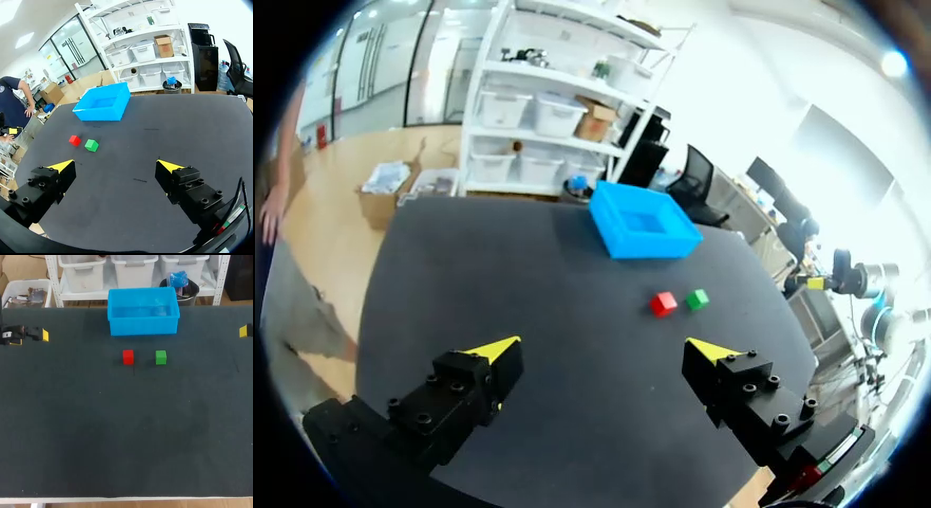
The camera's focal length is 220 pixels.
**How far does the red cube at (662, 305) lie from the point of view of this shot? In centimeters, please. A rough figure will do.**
36cm.

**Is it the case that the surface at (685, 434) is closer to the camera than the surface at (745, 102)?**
Yep.

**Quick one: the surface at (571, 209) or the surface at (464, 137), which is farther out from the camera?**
The surface at (464, 137).

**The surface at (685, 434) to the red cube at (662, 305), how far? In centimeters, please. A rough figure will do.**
22cm.

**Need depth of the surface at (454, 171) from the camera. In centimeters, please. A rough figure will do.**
123cm.

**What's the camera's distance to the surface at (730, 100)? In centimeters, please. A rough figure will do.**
184cm.

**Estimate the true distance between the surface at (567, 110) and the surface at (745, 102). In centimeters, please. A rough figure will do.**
247cm.

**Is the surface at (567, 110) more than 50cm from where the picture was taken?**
Yep.

